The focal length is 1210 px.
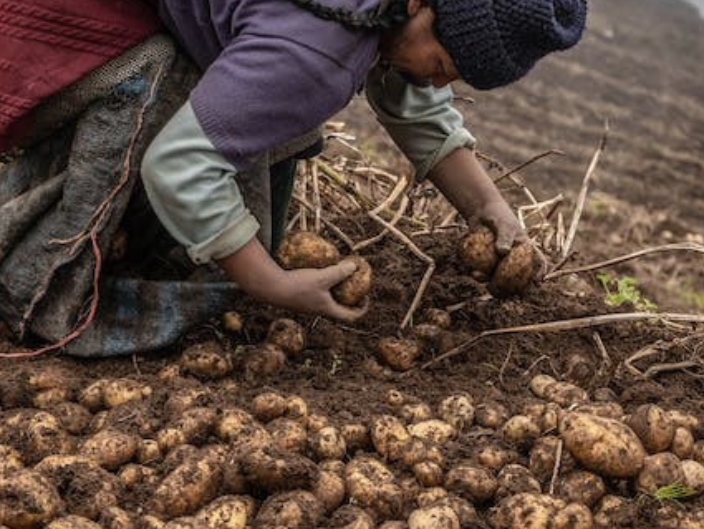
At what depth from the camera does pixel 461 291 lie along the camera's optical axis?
2919 mm

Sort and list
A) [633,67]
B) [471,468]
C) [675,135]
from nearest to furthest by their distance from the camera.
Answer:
1. [471,468]
2. [675,135]
3. [633,67]

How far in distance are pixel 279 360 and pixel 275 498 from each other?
524 mm

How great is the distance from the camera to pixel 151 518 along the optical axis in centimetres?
203

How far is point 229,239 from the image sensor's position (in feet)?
7.59

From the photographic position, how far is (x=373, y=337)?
9.01 feet

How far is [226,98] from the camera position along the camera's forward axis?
218 centimetres

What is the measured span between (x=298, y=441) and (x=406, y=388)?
0.43m

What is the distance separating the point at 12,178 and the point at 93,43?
17.7 inches

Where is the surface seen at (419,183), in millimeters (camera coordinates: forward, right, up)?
(3107, 174, 209)

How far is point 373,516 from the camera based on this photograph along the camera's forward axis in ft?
6.86

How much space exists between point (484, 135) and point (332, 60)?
16.1ft

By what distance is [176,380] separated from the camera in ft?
8.10

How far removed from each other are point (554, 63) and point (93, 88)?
684 cm

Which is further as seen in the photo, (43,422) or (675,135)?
(675,135)

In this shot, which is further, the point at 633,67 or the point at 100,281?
the point at 633,67

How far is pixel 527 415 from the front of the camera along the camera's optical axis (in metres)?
2.39

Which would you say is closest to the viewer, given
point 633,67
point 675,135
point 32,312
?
point 32,312

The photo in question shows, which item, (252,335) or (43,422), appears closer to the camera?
(43,422)

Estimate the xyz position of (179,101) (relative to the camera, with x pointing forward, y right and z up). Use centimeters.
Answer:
(255, -37, 34)

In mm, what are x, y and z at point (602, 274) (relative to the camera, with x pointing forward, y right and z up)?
(4099, 841, -31)

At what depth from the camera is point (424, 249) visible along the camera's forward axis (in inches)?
121

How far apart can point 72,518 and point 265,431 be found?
0.38 m
